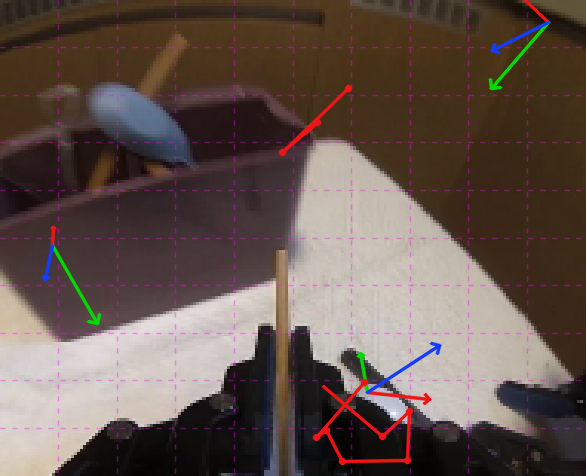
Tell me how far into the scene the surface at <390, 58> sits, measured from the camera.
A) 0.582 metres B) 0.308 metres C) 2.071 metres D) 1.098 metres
A
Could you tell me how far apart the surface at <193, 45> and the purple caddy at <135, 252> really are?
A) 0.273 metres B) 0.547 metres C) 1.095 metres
B
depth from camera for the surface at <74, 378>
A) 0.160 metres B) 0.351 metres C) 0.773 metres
A
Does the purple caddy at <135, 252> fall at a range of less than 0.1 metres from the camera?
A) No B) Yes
A
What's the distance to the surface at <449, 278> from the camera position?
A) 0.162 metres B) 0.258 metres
B
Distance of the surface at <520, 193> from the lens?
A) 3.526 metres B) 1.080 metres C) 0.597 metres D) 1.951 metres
C
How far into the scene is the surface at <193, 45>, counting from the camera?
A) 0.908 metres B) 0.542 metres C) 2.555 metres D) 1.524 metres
B
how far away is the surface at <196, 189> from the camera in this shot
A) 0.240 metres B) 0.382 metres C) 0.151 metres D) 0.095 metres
C
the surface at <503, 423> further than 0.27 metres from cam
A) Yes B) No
B
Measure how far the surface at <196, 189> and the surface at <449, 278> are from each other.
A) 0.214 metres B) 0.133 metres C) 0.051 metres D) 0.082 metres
A
